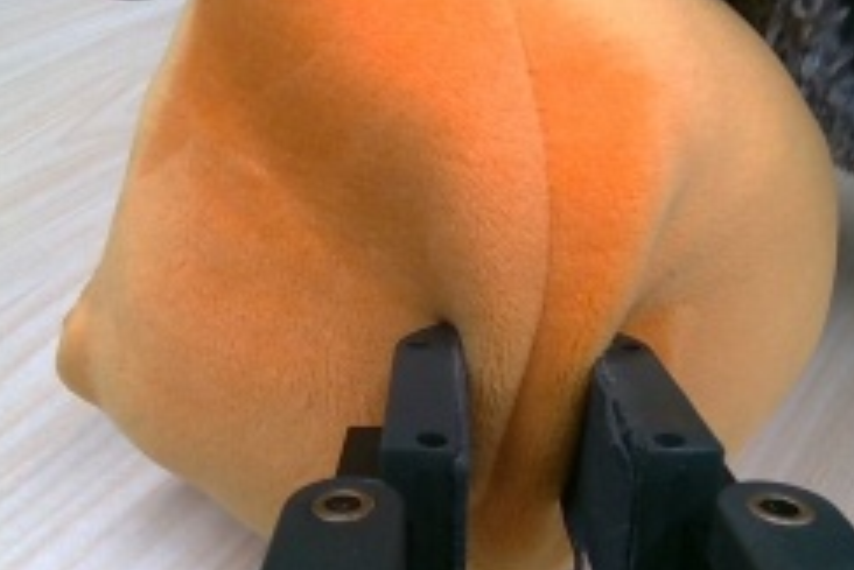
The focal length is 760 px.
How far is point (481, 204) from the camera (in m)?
0.087
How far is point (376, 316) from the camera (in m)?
0.099
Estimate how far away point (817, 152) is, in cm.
10.6
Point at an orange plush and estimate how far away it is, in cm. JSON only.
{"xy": [481, 134], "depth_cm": 8.7}
